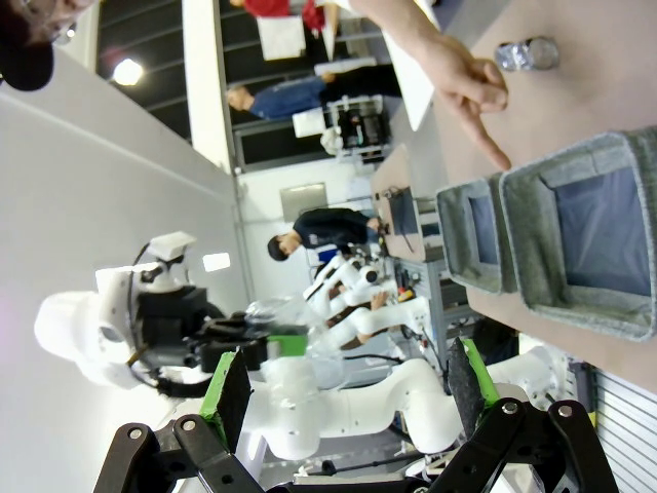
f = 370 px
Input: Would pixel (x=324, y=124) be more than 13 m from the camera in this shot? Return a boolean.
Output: false
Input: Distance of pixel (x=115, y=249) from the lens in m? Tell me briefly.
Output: The camera is separated from pixel (x=115, y=249) by 2.36 m.
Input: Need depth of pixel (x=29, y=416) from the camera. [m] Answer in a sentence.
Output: From the viewpoint of this photo, pixel (x=29, y=416) is 1.21 m away.
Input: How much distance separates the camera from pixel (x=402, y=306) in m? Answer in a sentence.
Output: The distance between the camera and pixel (x=402, y=306) comes out to 2.02 m.
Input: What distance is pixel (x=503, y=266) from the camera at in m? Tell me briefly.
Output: Looking through the camera, pixel (x=503, y=266) is about 0.61 m away.
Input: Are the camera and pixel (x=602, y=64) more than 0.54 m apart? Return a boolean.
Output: false
